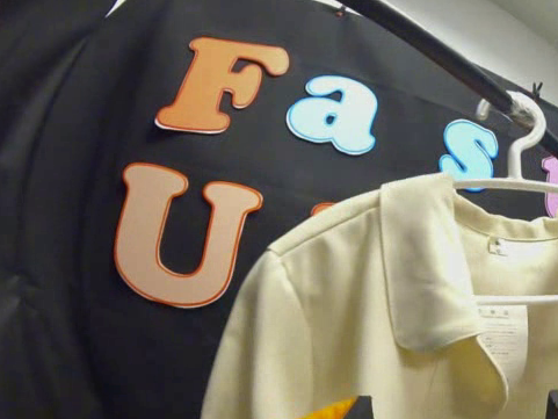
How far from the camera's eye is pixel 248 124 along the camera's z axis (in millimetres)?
892

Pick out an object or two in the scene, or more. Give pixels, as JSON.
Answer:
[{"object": "white hanger", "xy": [515, 183]}, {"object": "cream jacket", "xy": [473, 365]}]

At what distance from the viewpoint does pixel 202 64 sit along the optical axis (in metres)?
0.910

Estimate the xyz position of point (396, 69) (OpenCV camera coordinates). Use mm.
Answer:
(304, -472, 989)

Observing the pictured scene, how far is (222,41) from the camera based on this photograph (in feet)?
3.053

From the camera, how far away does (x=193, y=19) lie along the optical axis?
93.5 cm

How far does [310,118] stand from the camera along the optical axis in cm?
92.2

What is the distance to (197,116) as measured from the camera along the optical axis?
0.878 m

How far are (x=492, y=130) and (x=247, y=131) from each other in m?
0.737

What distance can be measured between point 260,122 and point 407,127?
404mm

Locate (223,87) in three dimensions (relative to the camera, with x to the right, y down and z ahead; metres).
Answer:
(-0.168, -0.335, 0.903)

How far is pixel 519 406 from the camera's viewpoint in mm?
200

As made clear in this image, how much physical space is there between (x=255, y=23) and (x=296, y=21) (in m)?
0.121

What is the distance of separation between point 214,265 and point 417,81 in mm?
792

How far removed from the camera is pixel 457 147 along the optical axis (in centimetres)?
96.1
